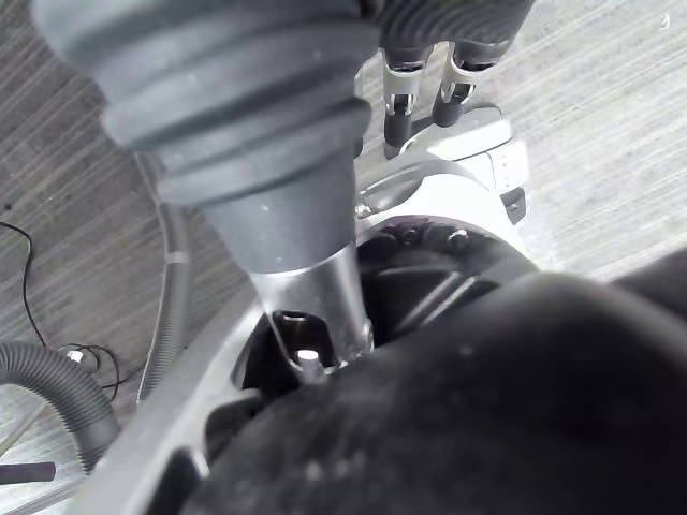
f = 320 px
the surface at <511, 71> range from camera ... 491 mm
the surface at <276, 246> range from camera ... 75 mm
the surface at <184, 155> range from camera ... 65 mm
